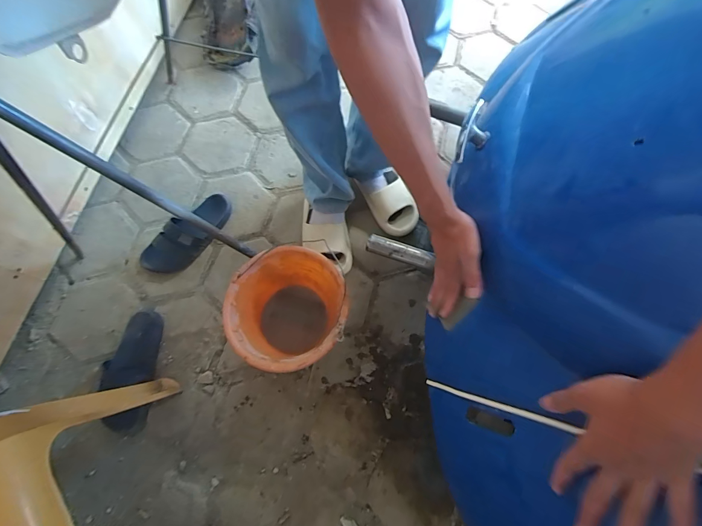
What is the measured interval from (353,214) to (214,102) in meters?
0.537

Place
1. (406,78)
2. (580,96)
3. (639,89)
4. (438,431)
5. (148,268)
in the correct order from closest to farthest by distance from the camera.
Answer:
(406,78) → (639,89) → (580,96) → (438,431) → (148,268)

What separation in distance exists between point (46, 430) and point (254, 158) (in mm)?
736

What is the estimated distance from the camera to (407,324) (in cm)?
82.5

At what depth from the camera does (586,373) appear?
0.336 m

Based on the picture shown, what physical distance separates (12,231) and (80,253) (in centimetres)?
13.1

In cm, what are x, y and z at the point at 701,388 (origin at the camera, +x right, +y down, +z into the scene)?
(22.0, 7.9, 21.7)

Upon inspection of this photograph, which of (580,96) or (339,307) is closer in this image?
(580,96)

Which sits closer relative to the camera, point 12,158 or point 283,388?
point 12,158

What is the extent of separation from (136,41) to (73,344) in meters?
0.784

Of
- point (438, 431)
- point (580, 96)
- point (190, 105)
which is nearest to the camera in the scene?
point (580, 96)

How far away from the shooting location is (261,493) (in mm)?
703

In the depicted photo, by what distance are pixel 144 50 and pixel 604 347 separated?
1.214 metres

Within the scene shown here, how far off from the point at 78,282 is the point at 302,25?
0.795 metres

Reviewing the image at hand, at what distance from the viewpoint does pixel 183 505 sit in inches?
27.05

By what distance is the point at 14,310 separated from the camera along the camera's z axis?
75.8 cm

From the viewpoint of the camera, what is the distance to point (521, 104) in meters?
0.522

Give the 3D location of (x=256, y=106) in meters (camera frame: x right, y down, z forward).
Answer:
(-0.274, -0.456, 1.010)

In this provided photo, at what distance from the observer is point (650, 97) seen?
1.189 ft

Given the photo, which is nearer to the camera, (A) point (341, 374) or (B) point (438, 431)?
(B) point (438, 431)

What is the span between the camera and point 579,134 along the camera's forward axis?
414 mm

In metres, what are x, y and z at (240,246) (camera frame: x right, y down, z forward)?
(-0.220, -0.033, 0.691)

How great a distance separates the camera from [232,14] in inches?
40.65
